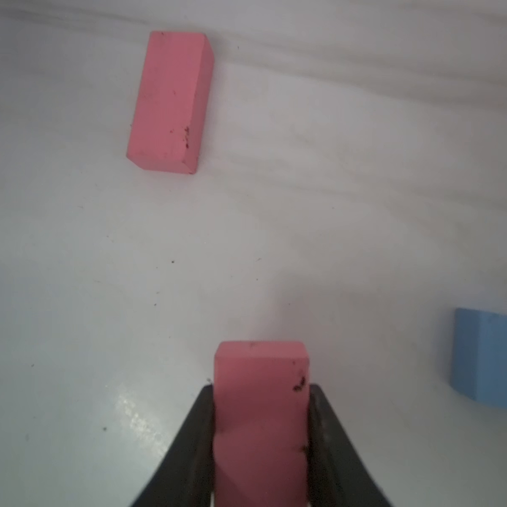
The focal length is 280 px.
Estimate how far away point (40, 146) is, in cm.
15.2
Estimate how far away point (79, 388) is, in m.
0.132
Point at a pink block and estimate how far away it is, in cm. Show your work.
Pixel: (179, 60)
Endpoints: (138, 95), (206, 106)
Size in pixels = sqrt((206 - 138)**2 + (106 - 95)**2) = 69 px
Real size ~ 3.1 cm
Depth = focal length * real size / size in pixels = 280 * 3.1 / 69 = 12.6 cm
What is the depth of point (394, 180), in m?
0.130
